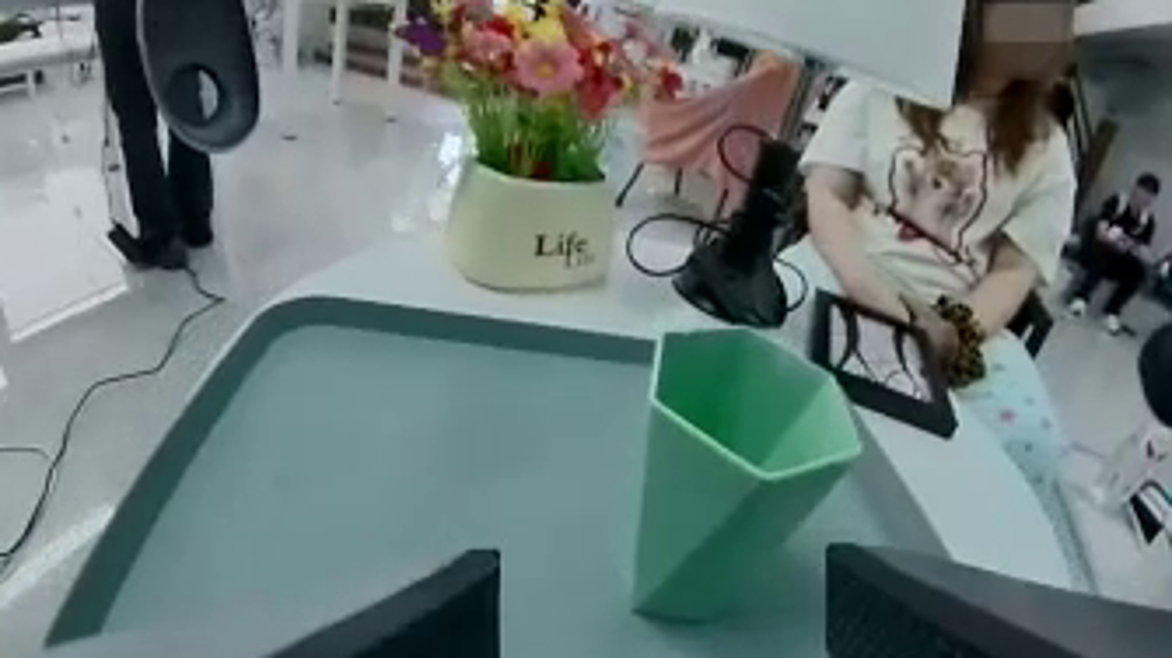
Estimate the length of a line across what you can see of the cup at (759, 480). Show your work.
Real span ≈ 5.1 cm
Opposite edges: (645, 469), (829, 488)
Span in the image = √((829 - 645)² + (488 - 469)²) = 185 px
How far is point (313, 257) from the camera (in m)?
1.48
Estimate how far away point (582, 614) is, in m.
0.17
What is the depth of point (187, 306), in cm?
110.6
